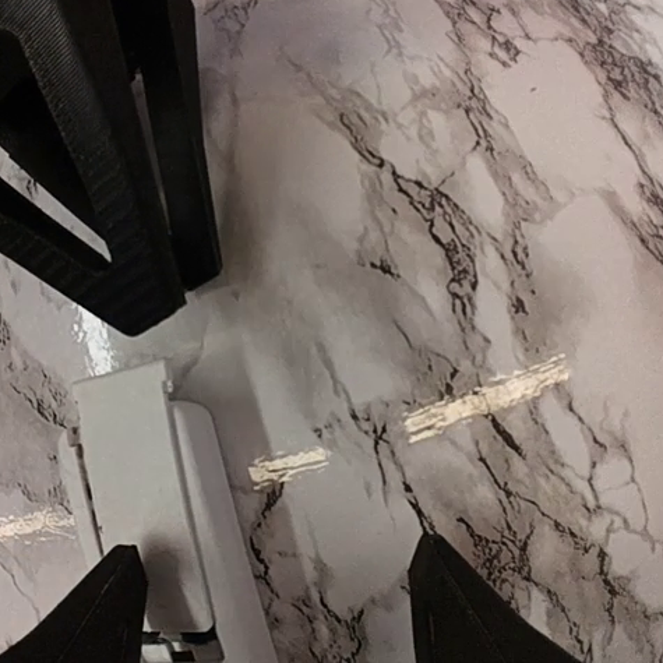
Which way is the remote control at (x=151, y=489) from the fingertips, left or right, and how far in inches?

left by 1.1

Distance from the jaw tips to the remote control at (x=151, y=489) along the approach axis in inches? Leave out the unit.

0.5

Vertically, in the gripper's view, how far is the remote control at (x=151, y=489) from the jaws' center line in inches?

up by 0.4

